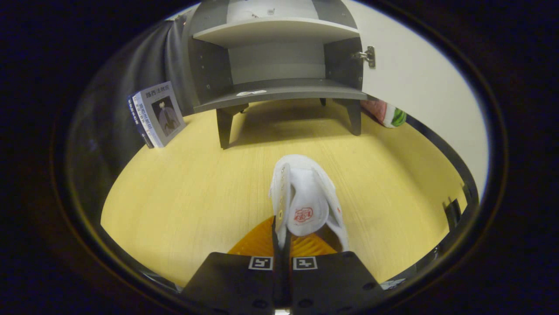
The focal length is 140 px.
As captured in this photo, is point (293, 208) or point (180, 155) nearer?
point (293, 208)

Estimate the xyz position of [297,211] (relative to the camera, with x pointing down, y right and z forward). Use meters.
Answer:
(0.051, 0.013, 0.126)

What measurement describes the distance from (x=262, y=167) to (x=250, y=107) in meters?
0.405

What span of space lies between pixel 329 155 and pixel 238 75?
1.394 ft

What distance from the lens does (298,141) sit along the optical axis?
31.1 cm

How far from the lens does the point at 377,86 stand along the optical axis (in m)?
0.181

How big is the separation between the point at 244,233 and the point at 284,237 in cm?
8.0

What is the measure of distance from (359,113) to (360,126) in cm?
3.8

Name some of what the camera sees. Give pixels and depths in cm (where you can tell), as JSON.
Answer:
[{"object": "yellow wooden tabletop", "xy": [183, 197], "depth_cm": 20.8}, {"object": "grey shoe cabinet", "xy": [279, 65], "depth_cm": 37.9}, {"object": "dark clamp", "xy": [452, 212]}, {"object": "white shoe", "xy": [306, 197]}, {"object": "metal hinge", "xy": [369, 55]}]

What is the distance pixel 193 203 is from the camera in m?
0.198

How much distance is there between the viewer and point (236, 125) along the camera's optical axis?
0.408 meters

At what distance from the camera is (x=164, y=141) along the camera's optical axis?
1.178 feet

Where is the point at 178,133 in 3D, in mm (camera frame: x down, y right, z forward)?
(-130, -397, 427)

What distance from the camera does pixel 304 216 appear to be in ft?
0.400

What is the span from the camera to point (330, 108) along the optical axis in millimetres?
470

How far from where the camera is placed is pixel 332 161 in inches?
10.00

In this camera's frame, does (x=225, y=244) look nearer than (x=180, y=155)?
Yes

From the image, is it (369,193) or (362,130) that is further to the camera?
(362,130)
